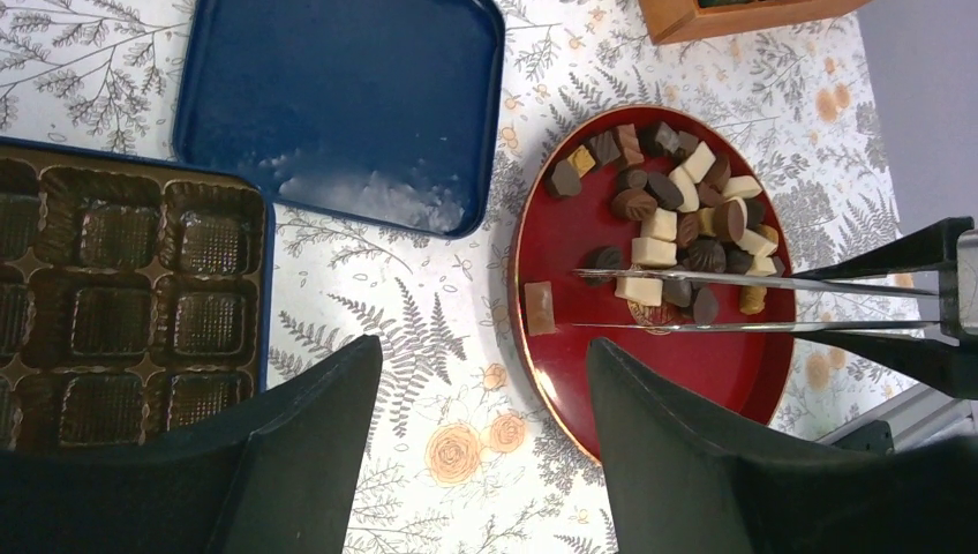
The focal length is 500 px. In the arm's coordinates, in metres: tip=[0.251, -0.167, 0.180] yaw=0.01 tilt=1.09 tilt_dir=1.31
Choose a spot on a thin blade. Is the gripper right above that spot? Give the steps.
Thin blade: pixel (660, 274)
Where the gripper would land: (359, 350)
Offset right in the picture ≈ 0.218 m
Offset up in the picture ≈ 0.059 m
Picture right, in the arm's axes = (cos(yaw), sin(yaw)) = (cos(0.01), sin(0.01)) = (1.000, 0.010)
Picture up, in the arm's axes = (-sin(yaw), cos(yaw)) = (-0.010, 1.000)
Move = offset right · picture right + offset up · picture up = 0.218 · (1.000, 0.010) + 0.059 · (-0.010, 1.000) = (0.217, 0.061) m
New position = tip + move = (0.251, -0.167) + (0.217, 0.061) = (0.468, -0.106) m
Length of the move = √(0.217² + 0.061²) = 0.225 m
Lined up (within 0.02 m)? 0.225 ≥ 0.02, so no
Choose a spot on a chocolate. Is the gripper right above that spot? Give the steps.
Chocolate: pixel (633, 204)
Where the gripper would land: (359, 350)
Offset right in the picture ≈ 0.198 m
Offset up in the picture ≈ 0.112 m
Picture right, in the arm's axes = (cos(yaw), sin(yaw)) = (cos(0.01), sin(0.01)) = (1.000, 0.010)
Picture up, in the arm's axes = (-sin(yaw), cos(yaw)) = (-0.010, 1.000)
Move = offset right · picture right + offset up · picture up = 0.198 · (1.000, 0.010) + 0.112 · (-0.010, 1.000) = (0.197, 0.114) m
New position = tip + move = (0.251, -0.167) + (0.197, 0.114) = (0.448, -0.053) m
Length of the move = √(0.197² + 0.114²) = 0.228 m
Lined up (within 0.02 m)? 0.228 ≥ 0.02, so no
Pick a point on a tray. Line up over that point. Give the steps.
Tray: pixel (337, 106)
Where the gripper would land: (359, 350)
Offset right in the picture ≈ -0.021 m
Offset up in the picture ≈ 0.151 m
Picture right, in the arm's axes = (cos(yaw), sin(yaw)) = (cos(0.01), sin(0.01)) = (1.000, 0.010)
Picture up, in the arm's axes = (-sin(yaw), cos(yaw)) = (-0.010, 1.000)
Move = offset right · picture right + offset up · picture up = -0.021 · (1.000, 0.010) + 0.151 · (-0.010, 1.000) = (-0.023, 0.151) m
New position = tip + move = (0.251, -0.167) + (-0.023, 0.151) = (0.228, -0.016) m
Length of the move = √((-0.023)² + 0.151²) = 0.153 m
Lined up already (within 0.02 m)? 0.153 ≥ 0.02, so no
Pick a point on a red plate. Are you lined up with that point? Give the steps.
Red plate: pixel (731, 366)
Where the gripper would land: (359, 350)
Offset right in the picture ≈ 0.332 m
Offset up in the picture ≈ -0.013 m
Picture right, in the arm's axes = (cos(yaw), sin(yaw)) = (cos(0.01), sin(0.01)) = (1.000, 0.010)
Picture up, in the arm's axes = (-sin(yaw), cos(yaw)) = (-0.010, 1.000)
Move = offset right · picture right + offset up · picture up = 0.332 · (1.000, 0.010) + (-0.013) · (-0.010, 1.000) = (0.332, -0.010) m
New position = tip + move = (0.251, -0.167) + (0.332, -0.010) = (0.583, -0.177) m
Length of the move = √(0.332² + (-0.010)²) = 0.332 m
Lined up (within 0.02 m)? 0.332 ≥ 0.02, so no
